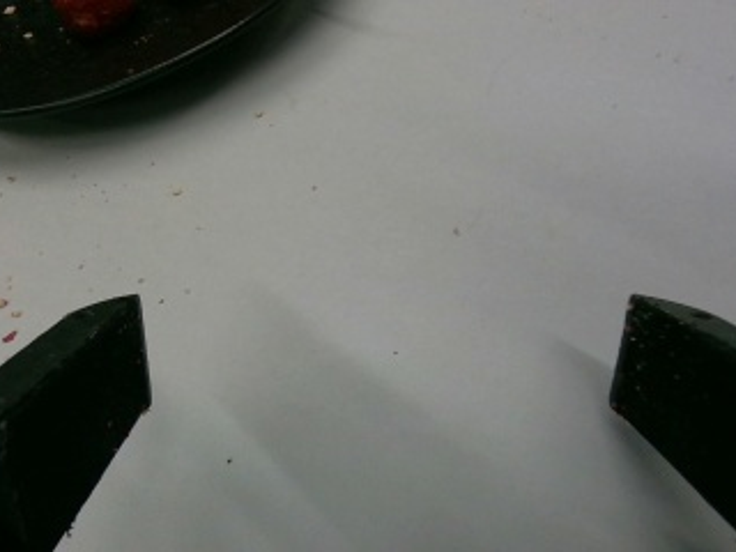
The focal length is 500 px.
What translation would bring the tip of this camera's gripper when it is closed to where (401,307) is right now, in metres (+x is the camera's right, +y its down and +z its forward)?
(0.007, -0.001, 0.009)

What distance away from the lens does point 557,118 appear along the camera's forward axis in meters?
0.148

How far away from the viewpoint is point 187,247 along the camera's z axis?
0.462 ft

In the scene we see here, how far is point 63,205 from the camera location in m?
0.157

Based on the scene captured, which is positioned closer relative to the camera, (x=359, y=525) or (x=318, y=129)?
(x=359, y=525)

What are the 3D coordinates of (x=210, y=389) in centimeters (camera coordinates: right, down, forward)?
(-3.8, 2.7, 11.6)

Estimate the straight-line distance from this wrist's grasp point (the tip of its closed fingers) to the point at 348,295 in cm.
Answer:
1.4

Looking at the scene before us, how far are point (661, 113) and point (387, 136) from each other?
0.248 feet

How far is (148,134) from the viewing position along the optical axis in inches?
6.71

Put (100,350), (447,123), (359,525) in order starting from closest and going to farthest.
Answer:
(100,350) → (359,525) → (447,123)

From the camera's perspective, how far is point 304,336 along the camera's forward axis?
0.397 ft

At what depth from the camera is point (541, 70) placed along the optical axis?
0.159 metres

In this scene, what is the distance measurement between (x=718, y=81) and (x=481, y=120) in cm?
6.5

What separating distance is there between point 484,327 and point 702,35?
0.119 meters

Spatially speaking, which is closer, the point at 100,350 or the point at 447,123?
the point at 100,350

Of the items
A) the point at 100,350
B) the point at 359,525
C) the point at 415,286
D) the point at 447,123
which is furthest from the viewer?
the point at 447,123

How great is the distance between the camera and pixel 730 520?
71 mm

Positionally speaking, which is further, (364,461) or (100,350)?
(364,461)

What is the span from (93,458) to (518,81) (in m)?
0.152

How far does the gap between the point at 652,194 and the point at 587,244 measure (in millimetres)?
23

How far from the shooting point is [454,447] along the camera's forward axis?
0.103 metres

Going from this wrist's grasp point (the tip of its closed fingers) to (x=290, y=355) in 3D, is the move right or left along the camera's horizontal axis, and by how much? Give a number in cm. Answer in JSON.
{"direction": "left", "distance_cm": 1.9}

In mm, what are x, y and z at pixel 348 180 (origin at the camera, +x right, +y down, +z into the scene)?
(-6, -28, 146)

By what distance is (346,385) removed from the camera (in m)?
0.113

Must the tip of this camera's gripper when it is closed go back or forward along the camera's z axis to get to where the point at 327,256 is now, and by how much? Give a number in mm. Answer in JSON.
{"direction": "forward", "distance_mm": 20}

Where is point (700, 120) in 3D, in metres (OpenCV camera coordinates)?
(0.089, -0.042, 0.140)
